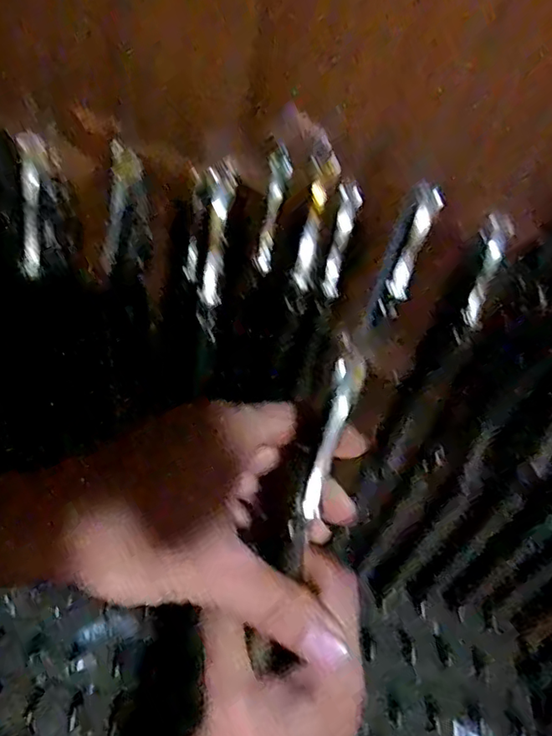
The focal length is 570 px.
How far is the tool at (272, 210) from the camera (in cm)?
32.6
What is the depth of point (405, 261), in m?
0.327
